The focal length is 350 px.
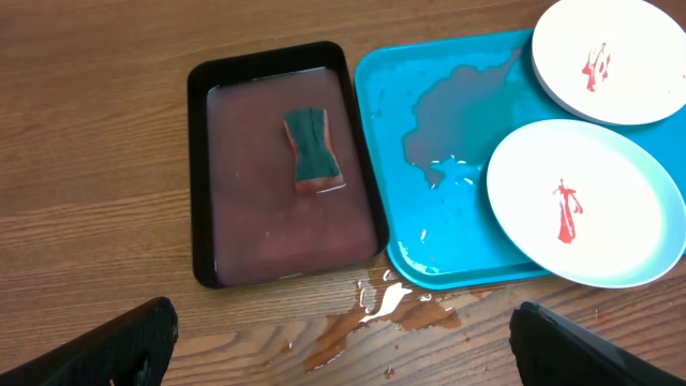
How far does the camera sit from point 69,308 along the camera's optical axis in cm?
34.8

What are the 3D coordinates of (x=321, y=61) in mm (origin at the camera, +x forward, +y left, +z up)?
(437, 29, 167)

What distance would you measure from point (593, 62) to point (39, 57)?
2.400 ft

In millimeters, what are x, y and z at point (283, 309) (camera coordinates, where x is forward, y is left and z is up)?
(342, 60, -113)

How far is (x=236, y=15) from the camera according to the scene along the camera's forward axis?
49.6 cm

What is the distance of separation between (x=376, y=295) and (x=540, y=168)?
22.4cm

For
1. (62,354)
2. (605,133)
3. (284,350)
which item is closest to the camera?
(62,354)

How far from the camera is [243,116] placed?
42.1cm

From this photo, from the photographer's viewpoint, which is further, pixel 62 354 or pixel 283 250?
pixel 283 250

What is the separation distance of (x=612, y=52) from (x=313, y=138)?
1.269 ft

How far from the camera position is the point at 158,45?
1.571 ft

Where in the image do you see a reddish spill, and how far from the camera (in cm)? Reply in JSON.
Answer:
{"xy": [386, 309], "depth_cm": 33.8}

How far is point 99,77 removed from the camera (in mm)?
460

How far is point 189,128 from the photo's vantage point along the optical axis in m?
0.387

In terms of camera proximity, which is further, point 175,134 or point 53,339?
point 175,134

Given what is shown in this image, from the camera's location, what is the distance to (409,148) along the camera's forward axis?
40.1cm

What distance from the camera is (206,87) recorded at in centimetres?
43.0

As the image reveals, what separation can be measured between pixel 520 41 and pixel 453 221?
267 millimetres
